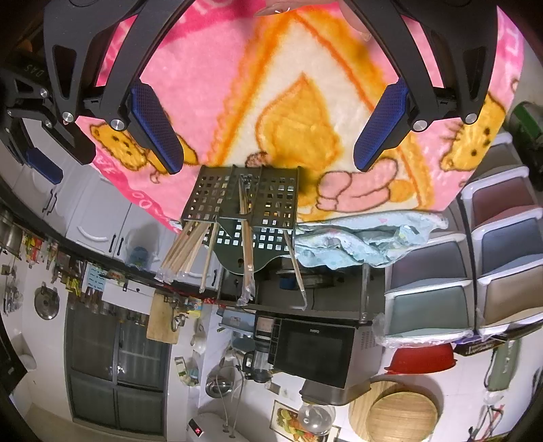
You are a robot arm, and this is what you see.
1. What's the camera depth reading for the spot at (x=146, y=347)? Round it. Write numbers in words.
one hundred fifty-nine centimetres
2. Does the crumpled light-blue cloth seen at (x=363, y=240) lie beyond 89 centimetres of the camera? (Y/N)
N
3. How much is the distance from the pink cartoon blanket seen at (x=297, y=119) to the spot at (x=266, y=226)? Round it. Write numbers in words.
fifteen centimetres
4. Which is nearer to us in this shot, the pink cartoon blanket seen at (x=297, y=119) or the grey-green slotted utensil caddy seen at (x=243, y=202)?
the pink cartoon blanket
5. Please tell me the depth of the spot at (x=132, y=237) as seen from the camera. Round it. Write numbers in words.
one hundred twenty centimetres
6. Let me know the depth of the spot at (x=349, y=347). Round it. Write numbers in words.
sixty-three centimetres
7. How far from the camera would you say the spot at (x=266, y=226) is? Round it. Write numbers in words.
twenty-eight centimetres
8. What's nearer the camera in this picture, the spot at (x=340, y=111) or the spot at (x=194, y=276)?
the spot at (x=340, y=111)
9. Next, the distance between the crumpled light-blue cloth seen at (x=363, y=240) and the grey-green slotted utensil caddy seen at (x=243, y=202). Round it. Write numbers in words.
thirty centimetres
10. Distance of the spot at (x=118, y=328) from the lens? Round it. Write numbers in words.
one hundred forty-three centimetres
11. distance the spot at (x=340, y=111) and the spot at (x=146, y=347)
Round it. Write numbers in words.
two hundred thirty-eight centimetres
